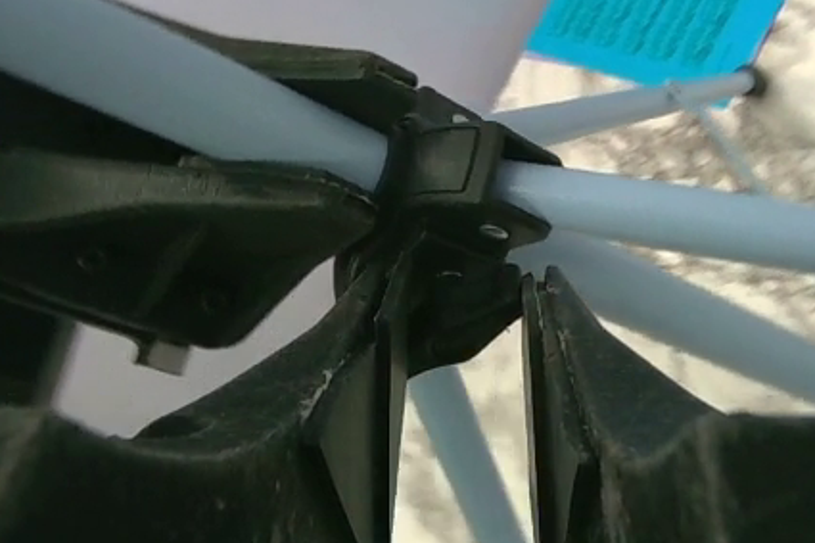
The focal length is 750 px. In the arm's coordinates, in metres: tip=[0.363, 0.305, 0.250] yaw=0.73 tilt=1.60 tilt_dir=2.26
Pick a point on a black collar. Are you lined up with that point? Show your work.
Black collar: at (449, 183)
Spot straight below the gripper: (473, 284)
Gap right in the picture ≈ 0.013 m (measured parallel to the ground, though from here the point appears left of the landing spot)
Gap up in the picture ≈ 0.010 m
Picture right, in the arm's axes = (cos(yaw), sin(yaw)) = (cos(0.73), sin(0.73)) = (0.745, 0.667)
Picture up, in the arm's axes = (-sin(yaw), cos(yaw)) = (-0.667, 0.745)
Move = gap right * picture right + gap up * picture up = 0.013 * (0.745, 0.667) + 0.010 * (-0.667, 0.745) = (0.003, 0.016) m
New position = tip + move = (0.363, 0.305) + (0.003, 0.016) = (0.366, 0.321) m
Distance to move = sqrt(0.003^2 + 0.016^2) = 0.016 m
Lined up (within 0.02 m)? 0.016 < 0.02, so yes
